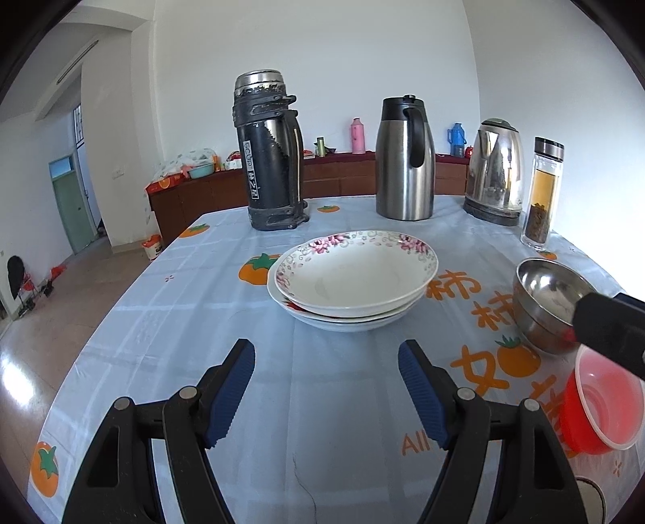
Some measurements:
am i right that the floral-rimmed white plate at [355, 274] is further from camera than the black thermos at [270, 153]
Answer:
Nope
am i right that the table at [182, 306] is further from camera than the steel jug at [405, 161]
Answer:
Nope
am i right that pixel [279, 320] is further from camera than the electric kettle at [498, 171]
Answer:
Nope
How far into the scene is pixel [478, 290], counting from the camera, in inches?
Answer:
Approximately 10.8 in.
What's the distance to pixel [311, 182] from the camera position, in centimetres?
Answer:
Maybe 205.0 cm.
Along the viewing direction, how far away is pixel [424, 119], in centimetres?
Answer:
Close to 39.3 cm.
